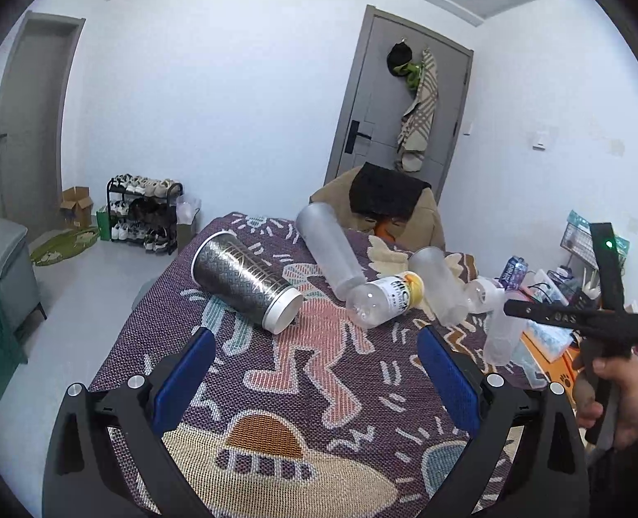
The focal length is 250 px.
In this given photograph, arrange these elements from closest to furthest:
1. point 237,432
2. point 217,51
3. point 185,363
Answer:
1. point 185,363
2. point 237,432
3. point 217,51

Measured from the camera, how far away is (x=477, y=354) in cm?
33.4

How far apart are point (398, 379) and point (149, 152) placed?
206.8cm

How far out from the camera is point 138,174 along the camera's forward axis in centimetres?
154.8

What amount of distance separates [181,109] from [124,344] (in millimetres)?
1812

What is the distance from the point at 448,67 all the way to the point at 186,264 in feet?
6.83

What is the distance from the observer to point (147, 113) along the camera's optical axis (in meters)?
1.33

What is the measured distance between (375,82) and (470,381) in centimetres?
183.7

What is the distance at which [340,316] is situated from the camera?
1.193 ft

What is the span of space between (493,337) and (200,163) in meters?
1.87

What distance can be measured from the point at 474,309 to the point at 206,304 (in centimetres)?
47.9

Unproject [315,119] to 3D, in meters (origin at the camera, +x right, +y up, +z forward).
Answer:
(-0.019, 0.930, 1.512)

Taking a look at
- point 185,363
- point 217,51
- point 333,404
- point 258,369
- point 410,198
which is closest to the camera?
point 185,363

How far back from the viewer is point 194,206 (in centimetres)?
166.4

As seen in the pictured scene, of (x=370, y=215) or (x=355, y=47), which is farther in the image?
(x=355, y=47)

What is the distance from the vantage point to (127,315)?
42.80 inches

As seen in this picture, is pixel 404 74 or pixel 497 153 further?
pixel 404 74

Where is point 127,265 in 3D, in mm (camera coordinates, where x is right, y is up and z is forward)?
(-1368, -47, 1428)

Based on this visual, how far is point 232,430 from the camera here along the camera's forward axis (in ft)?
0.58

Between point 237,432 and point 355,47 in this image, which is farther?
point 355,47

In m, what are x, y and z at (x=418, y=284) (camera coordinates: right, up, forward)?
(0.159, -0.040, 0.382)

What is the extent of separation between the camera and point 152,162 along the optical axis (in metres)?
1.52

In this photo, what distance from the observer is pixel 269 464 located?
0.16 m
